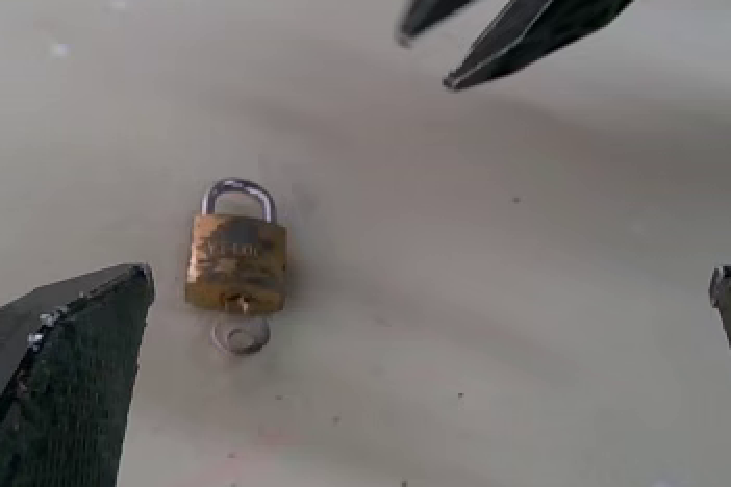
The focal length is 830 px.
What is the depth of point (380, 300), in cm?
20.5
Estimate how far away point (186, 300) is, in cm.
19.2
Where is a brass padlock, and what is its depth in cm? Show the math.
Pixel: (242, 254)
Opposite edges: (190, 246), (288, 246)
Size in pixels = 288 − 190 = 98 px
Physical size ≈ 2.3 cm
Distance from the camera = focal length × physical size / size in pixels = 830 × 2.3 / 98 = 19.5 cm
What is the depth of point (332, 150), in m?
0.247
